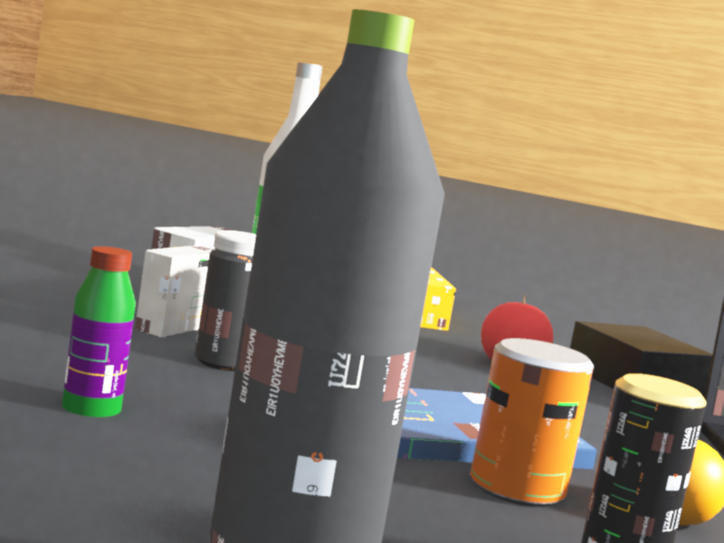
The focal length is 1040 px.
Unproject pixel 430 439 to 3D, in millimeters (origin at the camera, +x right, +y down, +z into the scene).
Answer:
(54, 133, 824)

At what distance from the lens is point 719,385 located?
1043mm

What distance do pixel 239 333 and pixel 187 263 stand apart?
137 mm

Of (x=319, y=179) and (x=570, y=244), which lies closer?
(x=319, y=179)

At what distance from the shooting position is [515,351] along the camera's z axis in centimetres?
75.6

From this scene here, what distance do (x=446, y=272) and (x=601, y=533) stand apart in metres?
1.209

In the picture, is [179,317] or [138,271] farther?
[138,271]

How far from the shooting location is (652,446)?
0.598 metres

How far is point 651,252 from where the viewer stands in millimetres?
2778

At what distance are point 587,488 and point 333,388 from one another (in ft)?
1.348

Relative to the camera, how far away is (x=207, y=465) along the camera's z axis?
734 mm

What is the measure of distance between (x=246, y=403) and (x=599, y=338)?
774 mm

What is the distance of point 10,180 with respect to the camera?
2046 mm

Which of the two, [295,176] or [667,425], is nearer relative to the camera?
[295,176]

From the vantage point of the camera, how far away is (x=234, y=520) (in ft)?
1.650

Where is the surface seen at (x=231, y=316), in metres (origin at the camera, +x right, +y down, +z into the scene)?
(-0.122, 0.042, 0.964)

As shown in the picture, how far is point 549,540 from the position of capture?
0.704 meters
